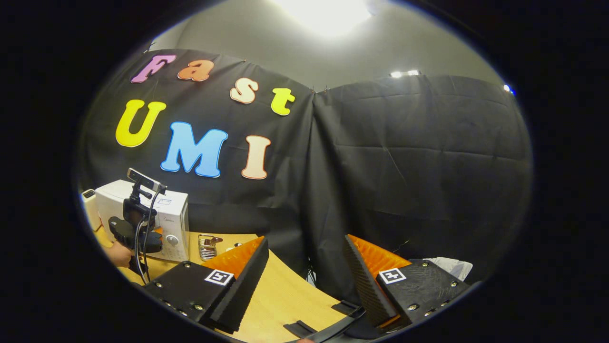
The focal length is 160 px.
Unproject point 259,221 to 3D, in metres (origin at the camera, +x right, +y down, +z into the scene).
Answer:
(-0.296, 0.337, 0.902)

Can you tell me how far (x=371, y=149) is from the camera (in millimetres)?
750

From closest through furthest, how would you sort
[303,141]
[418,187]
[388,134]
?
[418,187] < [388,134] < [303,141]

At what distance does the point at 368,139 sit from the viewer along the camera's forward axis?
773mm

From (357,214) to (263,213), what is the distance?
57.7cm

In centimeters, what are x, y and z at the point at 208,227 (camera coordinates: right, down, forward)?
(-56.0, 34.5, 69.4)

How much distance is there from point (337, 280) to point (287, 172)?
2.932 feet

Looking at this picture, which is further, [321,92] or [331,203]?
[321,92]

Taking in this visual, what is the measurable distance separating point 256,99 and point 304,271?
1512mm

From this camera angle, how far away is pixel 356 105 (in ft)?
2.81

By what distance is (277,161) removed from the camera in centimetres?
100.7

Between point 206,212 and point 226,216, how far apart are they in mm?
128

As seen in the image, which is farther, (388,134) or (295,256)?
(295,256)

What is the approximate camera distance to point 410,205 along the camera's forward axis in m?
0.57

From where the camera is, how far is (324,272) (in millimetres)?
806

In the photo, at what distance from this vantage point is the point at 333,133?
3.113 feet

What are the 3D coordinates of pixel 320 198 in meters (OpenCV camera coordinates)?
(0.090, 0.168, 0.926)

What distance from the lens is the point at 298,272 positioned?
3.200ft

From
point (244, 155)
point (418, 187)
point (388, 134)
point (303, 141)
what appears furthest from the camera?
point (303, 141)

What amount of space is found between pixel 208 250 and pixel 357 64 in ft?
6.94

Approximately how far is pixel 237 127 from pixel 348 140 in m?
0.68

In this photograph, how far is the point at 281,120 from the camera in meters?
1.02

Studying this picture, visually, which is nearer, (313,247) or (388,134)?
(388,134)
